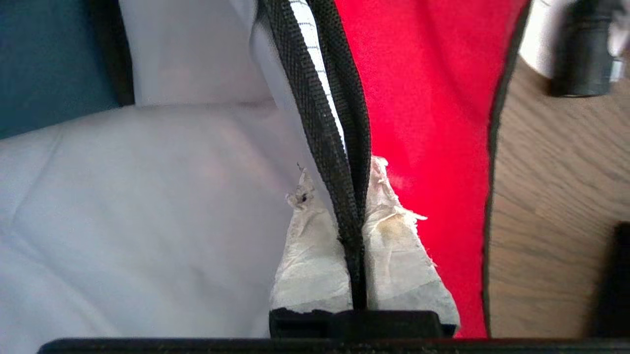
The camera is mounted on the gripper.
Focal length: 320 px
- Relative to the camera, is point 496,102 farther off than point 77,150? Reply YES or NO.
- YES
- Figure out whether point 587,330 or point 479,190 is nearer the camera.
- Point 479,190, by the look of it.
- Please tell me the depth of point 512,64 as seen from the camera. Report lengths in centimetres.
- Point 512,64 sits about 22.7 centimetres away.
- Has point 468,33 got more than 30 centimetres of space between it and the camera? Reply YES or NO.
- NO
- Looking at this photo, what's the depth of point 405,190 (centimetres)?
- Depth: 22.5 centimetres.
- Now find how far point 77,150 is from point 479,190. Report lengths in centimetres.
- Around 26.7 centimetres, point to point.
